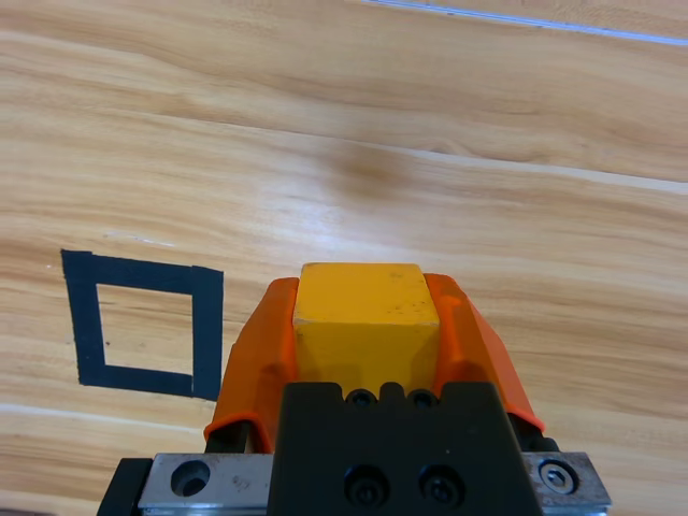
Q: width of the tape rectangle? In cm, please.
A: 10.0 centimetres
